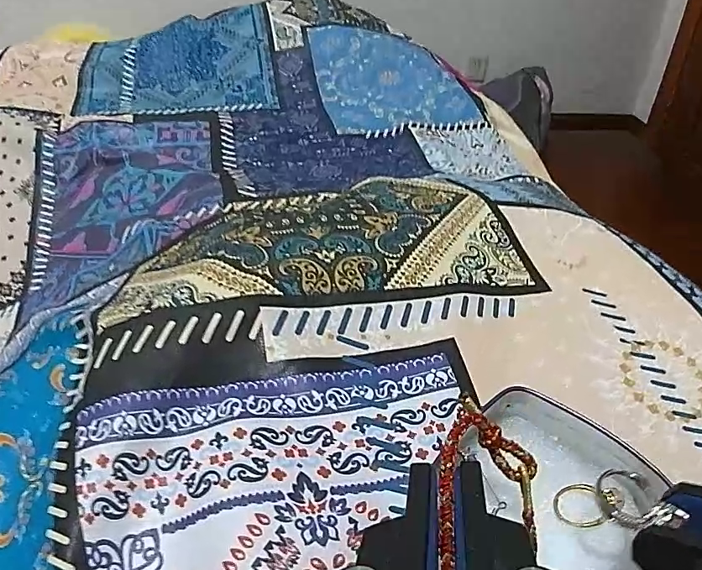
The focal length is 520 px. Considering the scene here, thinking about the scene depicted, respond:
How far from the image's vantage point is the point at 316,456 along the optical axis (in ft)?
0.61

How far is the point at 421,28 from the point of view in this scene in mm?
1443

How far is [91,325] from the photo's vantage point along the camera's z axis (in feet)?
0.74

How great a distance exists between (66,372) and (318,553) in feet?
0.49

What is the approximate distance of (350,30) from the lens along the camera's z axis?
64.8cm

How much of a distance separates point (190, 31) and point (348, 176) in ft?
1.16

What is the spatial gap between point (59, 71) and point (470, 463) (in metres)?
0.69

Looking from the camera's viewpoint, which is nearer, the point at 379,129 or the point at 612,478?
the point at 612,478

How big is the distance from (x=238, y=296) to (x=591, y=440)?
158 mm

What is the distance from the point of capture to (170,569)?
152 millimetres

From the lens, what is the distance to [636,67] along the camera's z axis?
5.825ft

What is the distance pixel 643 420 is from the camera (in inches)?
8.10

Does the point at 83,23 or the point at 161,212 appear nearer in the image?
the point at 161,212

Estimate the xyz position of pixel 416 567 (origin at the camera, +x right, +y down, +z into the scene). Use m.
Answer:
(0.010, 0.047, 0.077)

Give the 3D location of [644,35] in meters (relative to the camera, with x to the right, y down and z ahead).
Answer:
(1.112, -1.060, 1.667)

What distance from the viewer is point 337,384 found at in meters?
0.21

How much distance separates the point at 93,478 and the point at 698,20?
218.9cm

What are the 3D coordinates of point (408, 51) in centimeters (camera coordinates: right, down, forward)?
(6.7, -32.6, 66.5)

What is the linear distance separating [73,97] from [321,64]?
0.32 meters

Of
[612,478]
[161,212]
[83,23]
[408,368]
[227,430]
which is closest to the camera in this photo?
[612,478]

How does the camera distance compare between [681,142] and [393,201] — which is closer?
[393,201]

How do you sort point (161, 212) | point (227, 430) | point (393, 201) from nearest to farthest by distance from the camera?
1. point (227, 430)
2. point (393, 201)
3. point (161, 212)

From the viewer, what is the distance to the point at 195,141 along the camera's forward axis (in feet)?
1.68
